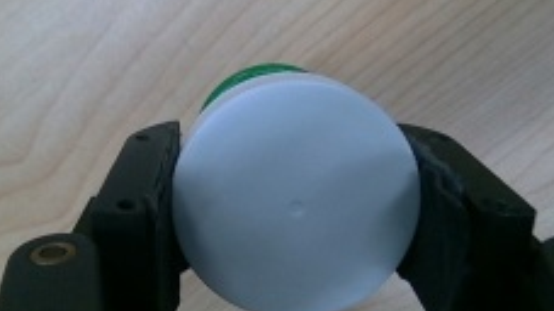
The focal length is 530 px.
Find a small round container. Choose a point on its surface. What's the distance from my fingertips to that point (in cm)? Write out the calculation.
Where the fingertips would meet: pixel (278, 193), depth ≈ 11.4 cm
Small round container: pixel (295, 178), depth ≈ 8.8 cm
Ahead = object depth - fingertip depth = 8.8 - 11.4 = -2.6 cm
Right of the fingertips ≈ 0.1 cm
Down from the fingertips ≈ -0.4 cm
Distance = √(ahead² + right² + down²) = √((-2.6)² + 0.1² + (-0.4)²) = 2.6 cm
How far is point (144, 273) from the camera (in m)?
0.077
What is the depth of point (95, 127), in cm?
18.5
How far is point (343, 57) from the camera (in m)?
0.174
